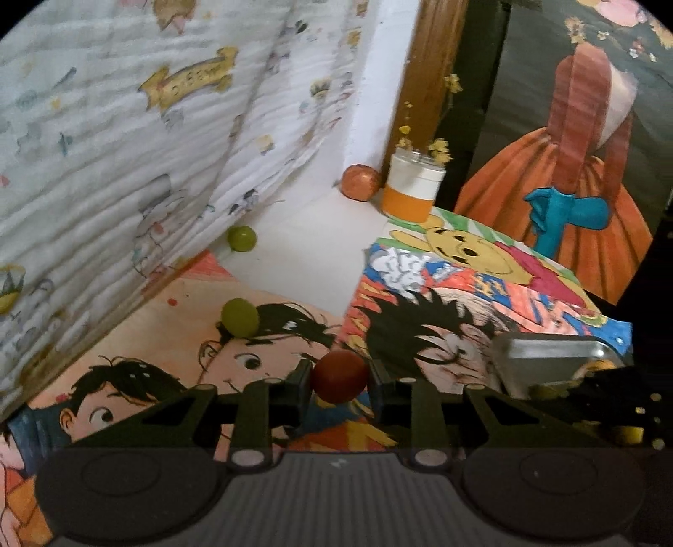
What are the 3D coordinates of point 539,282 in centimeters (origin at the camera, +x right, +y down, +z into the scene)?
(28.4, -1.2, 38.0)

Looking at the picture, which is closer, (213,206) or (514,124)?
(213,206)

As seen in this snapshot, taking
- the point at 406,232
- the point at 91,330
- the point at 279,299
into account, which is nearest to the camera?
the point at 91,330

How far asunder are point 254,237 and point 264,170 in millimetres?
69

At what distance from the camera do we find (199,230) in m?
0.202

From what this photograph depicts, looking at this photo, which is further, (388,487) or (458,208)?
(458,208)

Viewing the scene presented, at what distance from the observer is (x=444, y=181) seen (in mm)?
700

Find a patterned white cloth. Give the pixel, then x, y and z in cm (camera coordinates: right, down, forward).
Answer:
(126, 147), at (-9.7, -6.5, 10.7)

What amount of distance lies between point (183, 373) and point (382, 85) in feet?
1.718

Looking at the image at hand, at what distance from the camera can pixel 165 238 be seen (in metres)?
0.166

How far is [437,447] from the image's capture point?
0.062 m

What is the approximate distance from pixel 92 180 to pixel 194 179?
75 millimetres

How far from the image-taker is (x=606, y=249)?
0.603 meters

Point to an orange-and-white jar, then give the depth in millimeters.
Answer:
(411, 189), 426 millimeters

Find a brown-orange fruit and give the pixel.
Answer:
(359,182)

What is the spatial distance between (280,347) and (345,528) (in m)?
0.169

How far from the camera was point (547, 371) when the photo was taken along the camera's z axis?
23.4cm

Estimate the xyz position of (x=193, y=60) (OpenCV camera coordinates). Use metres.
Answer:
(-0.075, -0.118, 0.114)

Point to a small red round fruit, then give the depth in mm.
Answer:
[339, 375], 127 mm

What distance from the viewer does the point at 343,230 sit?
382mm

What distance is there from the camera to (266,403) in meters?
0.085
